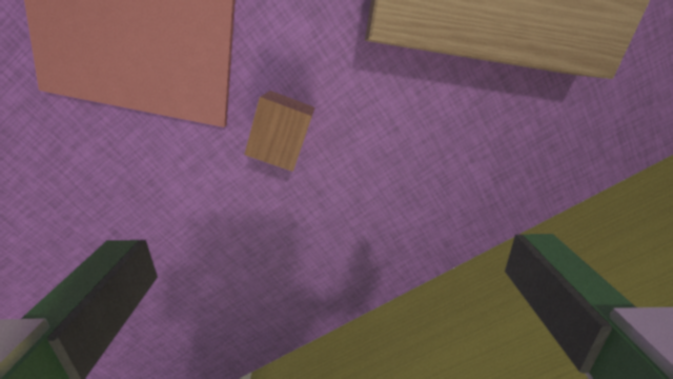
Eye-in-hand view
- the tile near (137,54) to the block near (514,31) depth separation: 0.023 m
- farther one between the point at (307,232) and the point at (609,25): The point at (307,232)
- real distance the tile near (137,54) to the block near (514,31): 0.190 m
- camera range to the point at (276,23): 0.168 m
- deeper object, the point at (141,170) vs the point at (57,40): The point at (141,170)
